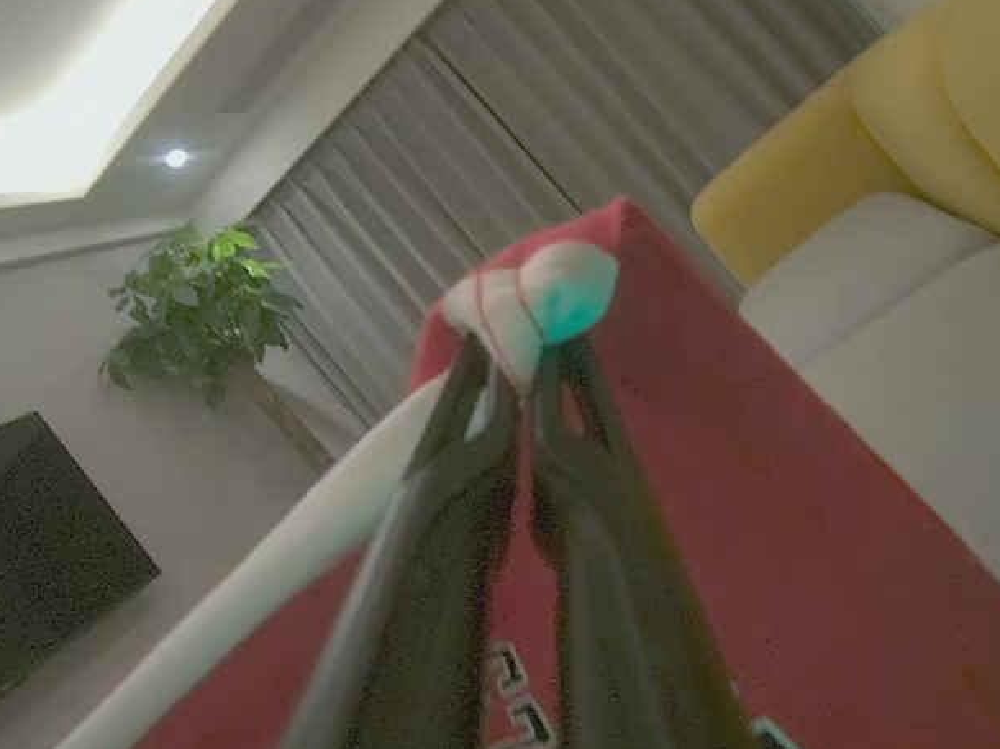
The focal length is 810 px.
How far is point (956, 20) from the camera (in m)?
1.099
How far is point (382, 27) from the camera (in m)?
3.384
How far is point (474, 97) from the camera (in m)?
3.426
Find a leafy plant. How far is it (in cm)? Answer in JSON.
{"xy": [199, 297], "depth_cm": 311.6}
